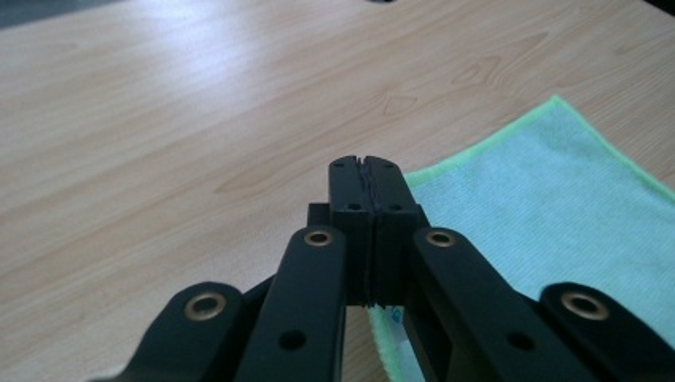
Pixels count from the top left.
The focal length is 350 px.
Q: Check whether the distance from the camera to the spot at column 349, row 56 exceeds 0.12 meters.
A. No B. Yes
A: B
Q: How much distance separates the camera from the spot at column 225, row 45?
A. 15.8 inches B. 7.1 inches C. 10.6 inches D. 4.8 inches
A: C
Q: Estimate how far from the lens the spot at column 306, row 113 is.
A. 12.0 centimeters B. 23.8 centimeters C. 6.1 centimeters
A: B
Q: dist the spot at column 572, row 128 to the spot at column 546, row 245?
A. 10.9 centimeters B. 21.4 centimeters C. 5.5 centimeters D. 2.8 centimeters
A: A
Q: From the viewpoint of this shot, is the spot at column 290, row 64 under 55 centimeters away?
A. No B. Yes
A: B
